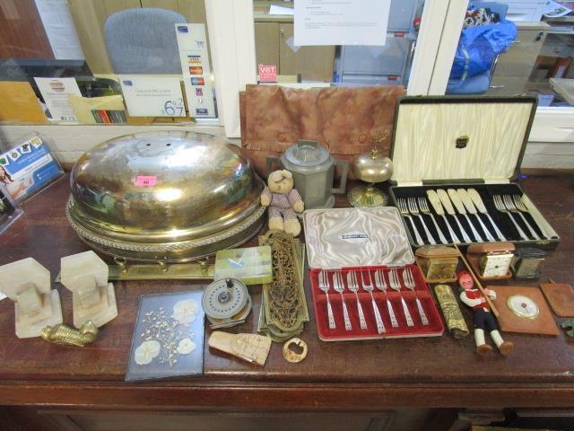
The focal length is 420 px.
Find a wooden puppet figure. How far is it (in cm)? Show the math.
Pixel: (482, 316)
Opposite edges: (463, 271), (502, 354)
Apparent size = √((502 - 463)² + (354 - 271)²) = 92 px
Real size ≈ 17.7 cm
Depth = focal length · real size / apparent size = 420 · 17.7 / 92 = 80.8 cm
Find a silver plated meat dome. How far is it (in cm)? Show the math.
Pixel: (164, 196)
Opposite edges: (69, 199), (259, 194)
Apparent size = √((259 - 69)² + (199 - 194)²) = 190 px
Real size ≈ 40.9 cm
Depth = focal length · real size / apparent size = 420 · 40.9 / 190 = 90.4 cm
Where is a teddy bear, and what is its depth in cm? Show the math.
Pixel: (282, 202)
Opposite edges: (276, 171), (291, 234)
Apparent size = √((291 - 276)² + (234 - 171)²) = 65 px
Real size ≈ 15.4 cm
Depth = focal length · real size / apparent size = 420 · 15.4 / 65 = 99.5 cm
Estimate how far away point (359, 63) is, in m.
1.12
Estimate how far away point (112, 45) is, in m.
1.39
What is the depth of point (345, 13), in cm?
99.5
